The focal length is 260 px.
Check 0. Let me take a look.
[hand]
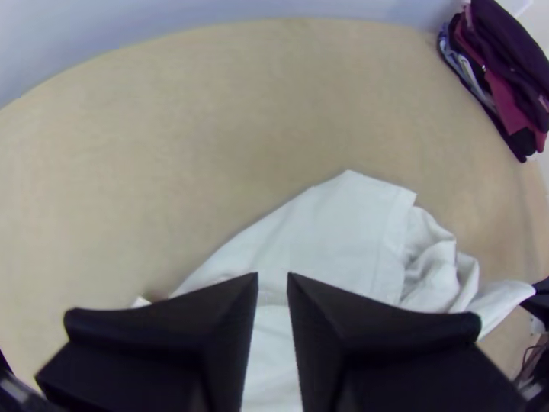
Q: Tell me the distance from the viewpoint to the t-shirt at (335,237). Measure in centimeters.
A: around 22.8 cm
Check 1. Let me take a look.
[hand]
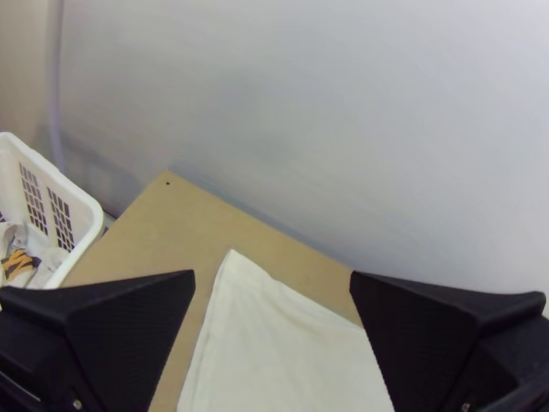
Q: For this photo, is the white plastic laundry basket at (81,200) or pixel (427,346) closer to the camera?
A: pixel (427,346)
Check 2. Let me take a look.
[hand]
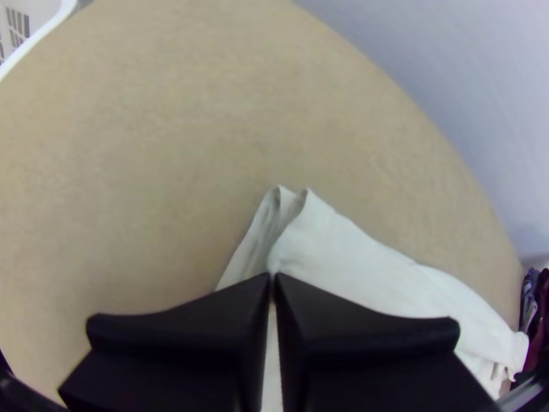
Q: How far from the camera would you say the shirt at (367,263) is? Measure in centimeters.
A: around 17.5 cm
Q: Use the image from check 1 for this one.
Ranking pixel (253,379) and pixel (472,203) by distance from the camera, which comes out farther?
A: pixel (472,203)
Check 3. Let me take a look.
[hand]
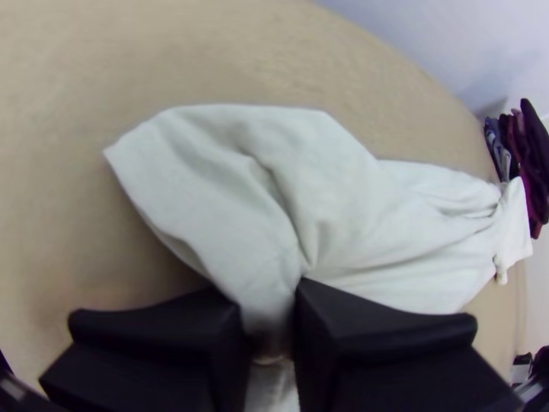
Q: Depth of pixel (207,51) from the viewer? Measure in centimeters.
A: around 13.7 cm
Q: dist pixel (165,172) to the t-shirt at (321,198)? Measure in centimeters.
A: around 7.2 cm
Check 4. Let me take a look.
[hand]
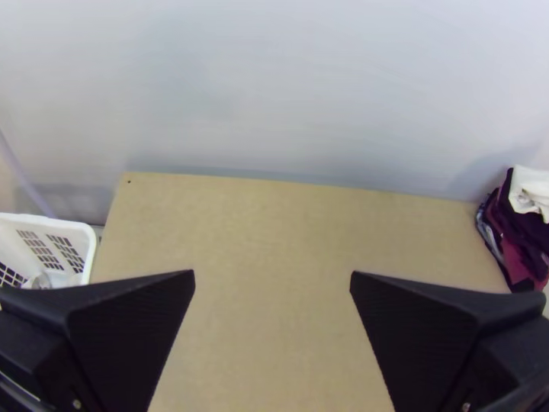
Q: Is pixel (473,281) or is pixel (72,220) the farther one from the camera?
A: pixel (72,220)
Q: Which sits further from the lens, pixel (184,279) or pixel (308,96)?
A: pixel (308,96)
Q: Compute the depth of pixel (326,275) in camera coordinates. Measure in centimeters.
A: around 45.2 cm
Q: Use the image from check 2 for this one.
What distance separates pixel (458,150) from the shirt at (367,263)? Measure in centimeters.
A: around 33.0 cm
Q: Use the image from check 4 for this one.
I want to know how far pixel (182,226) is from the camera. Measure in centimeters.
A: around 45.9 cm
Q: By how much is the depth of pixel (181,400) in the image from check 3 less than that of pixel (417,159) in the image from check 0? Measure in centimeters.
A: 27.2 cm
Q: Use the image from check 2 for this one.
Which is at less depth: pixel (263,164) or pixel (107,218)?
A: pixel (107,218)
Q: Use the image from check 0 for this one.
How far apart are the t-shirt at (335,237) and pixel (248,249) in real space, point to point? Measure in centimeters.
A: around 7.7 cm
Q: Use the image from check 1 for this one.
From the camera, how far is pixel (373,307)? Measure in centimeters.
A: around 8.6 cm
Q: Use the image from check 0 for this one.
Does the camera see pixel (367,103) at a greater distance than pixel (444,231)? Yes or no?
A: yes
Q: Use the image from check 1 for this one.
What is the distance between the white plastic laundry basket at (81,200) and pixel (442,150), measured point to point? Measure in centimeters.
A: around 58.3 cm
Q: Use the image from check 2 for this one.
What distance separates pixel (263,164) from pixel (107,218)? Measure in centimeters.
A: around 9.4 cm
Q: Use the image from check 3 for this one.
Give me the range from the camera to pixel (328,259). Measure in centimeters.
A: around 12.9 cm
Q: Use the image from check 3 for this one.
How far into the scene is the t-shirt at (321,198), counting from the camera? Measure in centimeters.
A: around 12.6 cm
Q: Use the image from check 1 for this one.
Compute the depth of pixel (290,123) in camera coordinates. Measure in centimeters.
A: around 39.2 cm
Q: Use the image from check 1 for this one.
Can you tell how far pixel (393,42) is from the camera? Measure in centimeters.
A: around 26.9 cm
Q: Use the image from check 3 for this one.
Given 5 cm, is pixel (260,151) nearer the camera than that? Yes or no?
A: no
